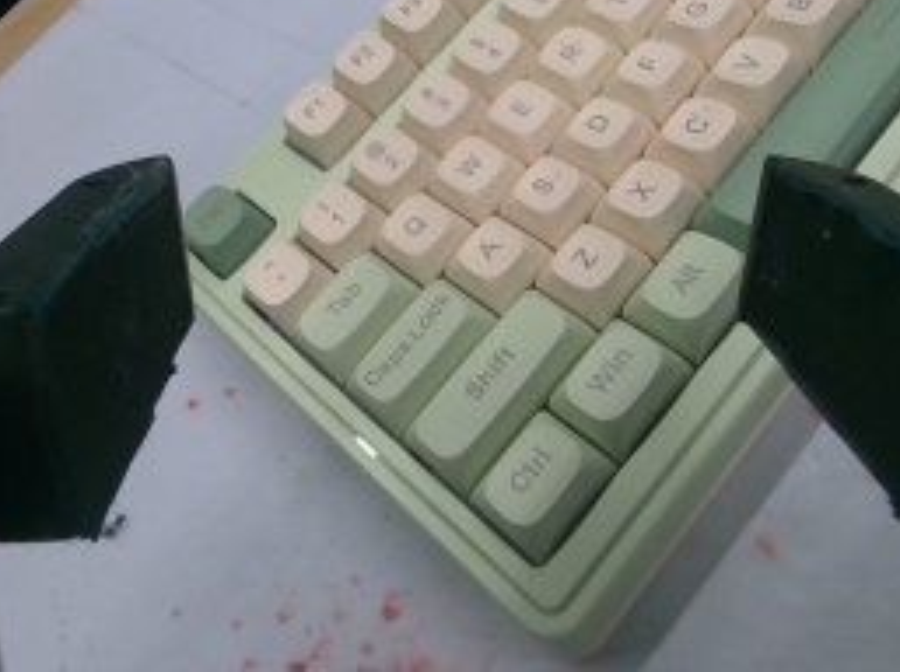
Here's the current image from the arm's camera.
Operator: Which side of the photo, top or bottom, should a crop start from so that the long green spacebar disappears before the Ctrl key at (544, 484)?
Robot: top
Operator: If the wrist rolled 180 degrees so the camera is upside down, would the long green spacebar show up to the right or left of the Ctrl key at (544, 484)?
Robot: left
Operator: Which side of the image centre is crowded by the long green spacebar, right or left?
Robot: right
